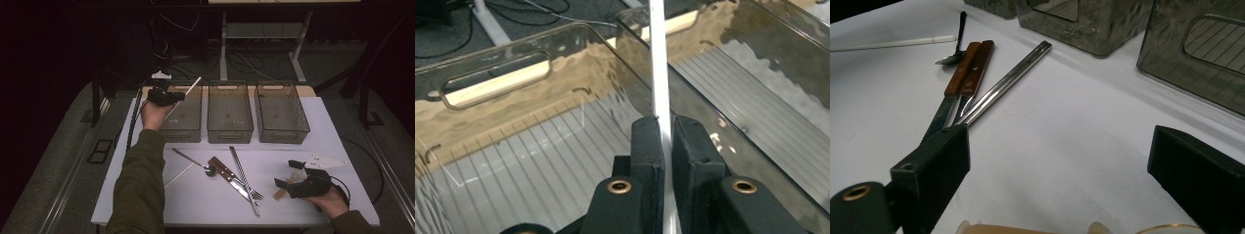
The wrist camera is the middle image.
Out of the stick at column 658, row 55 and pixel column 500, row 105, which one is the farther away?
pixel column 500, row 105

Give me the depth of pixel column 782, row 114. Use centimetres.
around 29.9 cm

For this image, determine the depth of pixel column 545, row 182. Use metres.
around 0.229 m

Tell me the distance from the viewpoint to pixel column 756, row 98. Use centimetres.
around 31.1 cm

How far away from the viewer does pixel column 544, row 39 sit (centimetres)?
around 23.2 cm

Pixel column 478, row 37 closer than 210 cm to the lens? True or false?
true

